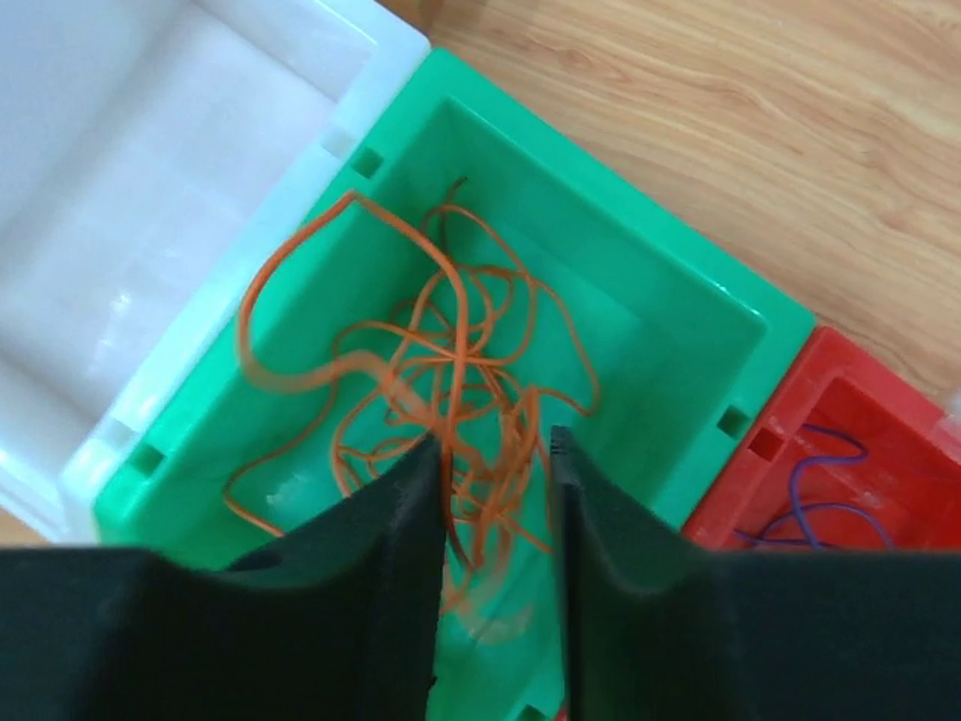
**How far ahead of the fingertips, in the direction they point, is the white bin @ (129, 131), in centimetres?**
roughly 13.0 cm

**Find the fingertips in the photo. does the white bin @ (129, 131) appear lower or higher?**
higher

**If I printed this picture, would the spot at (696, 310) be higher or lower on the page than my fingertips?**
higher

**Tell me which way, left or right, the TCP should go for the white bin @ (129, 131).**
left

